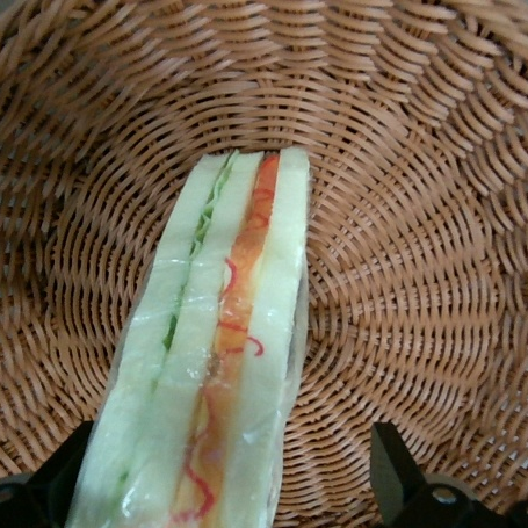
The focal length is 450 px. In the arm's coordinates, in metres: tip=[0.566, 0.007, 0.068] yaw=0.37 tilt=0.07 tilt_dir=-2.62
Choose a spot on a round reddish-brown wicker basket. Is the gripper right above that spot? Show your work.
Round reddish-brown wicker basket: at (477, 232)
Going straight down, the gripper lands at: (242, 428)
Error right in the picture: about 0.100 m
Error up in the picture: about 0.067 m
Picture right, in the arm's axes = (cos(yaw), sin(yaw)) = (cos(0.37), sin(0.37)) = (0.932, 0.362)
Picture up, in the arm's axes = (-sin(yaw), cos(yaw)) = (-0.362, 0.932)
Move = error right * picture right + error up * picture up = 0.100 * (0.932, 0.362) + 0.067 * (-0.362, 0.932) = (0.069, 0.099) m
Target = tip + move = (0.566, 0.007) + (0.069, 0.099) = (0.635, 0.106) m
Length of the move = sqrt(0.069^2 + 0.099^2) = 0.121 m
Lined up (within 0.02 m)? 0.121 >= 0.02, so no
